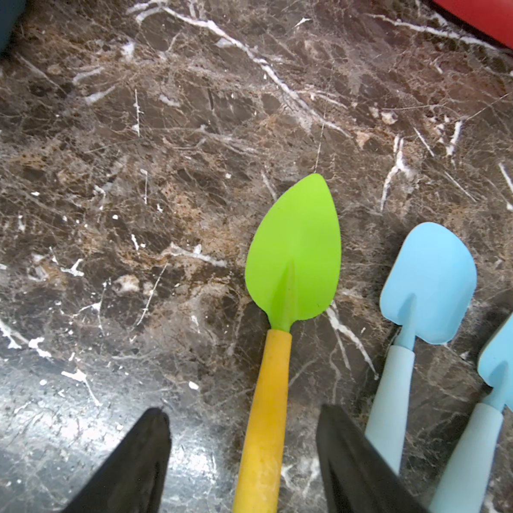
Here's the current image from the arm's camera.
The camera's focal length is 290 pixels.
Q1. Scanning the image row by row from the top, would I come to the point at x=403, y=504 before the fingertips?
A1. No.

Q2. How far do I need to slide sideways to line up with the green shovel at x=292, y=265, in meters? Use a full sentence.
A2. Laterally, the green shovel at x=292, y=265 lies away from the gripper tips by 0.035 meters right.

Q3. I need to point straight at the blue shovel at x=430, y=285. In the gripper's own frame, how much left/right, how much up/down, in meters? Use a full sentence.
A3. The in-plane displacement from the gripper axis to the blue shovel at x=430, y=285 amounts to 0.145 meters right and 0.032 meters down.

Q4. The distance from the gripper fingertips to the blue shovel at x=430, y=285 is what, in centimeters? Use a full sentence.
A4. Measured from the fingertips, the blue shovel at x=430, y=285 is 19.9 centimeters away.

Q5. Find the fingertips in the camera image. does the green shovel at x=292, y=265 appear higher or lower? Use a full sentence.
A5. The green shovel at x=292, y=265 is higher in the camera image.

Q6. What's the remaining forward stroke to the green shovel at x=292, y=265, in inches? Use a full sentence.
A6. Moving straight along its axis, the tool tip reaches the level of the green shovel at x=292, y=265 after 5.1 inches.

